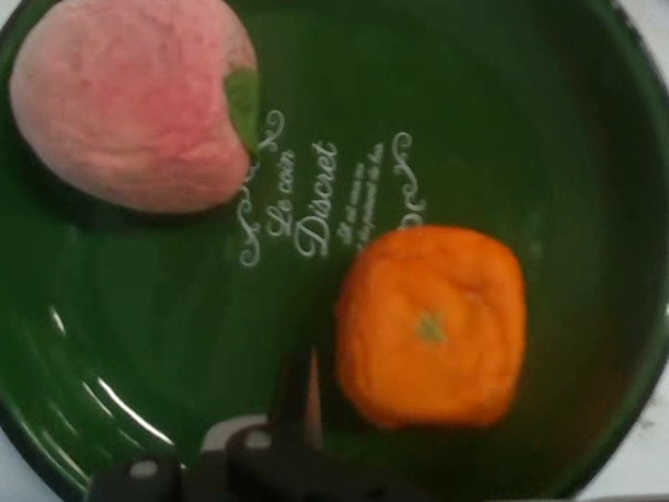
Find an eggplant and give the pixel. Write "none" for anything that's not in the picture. none
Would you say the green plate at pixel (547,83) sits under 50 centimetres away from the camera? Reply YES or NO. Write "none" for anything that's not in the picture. YES
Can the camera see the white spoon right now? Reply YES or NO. NO
